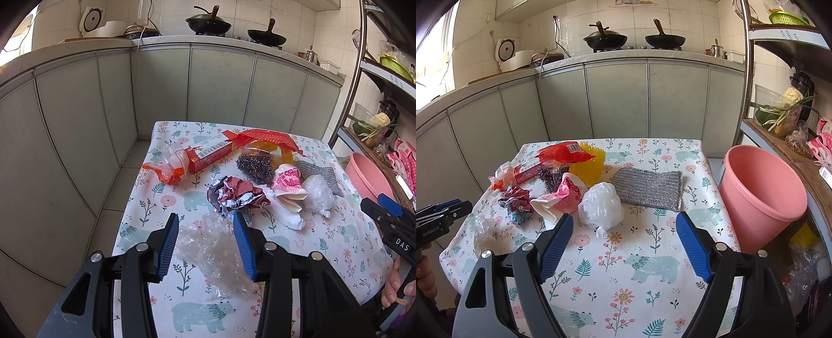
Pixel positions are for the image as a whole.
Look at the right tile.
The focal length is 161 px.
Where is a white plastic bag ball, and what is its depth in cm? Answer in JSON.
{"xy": [602, 207], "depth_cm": 19.2}
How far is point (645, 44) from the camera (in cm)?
112.1
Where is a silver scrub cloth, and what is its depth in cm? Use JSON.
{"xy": [650, 187], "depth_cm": 27.0}
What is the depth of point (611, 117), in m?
1.036
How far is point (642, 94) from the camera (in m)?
0.923
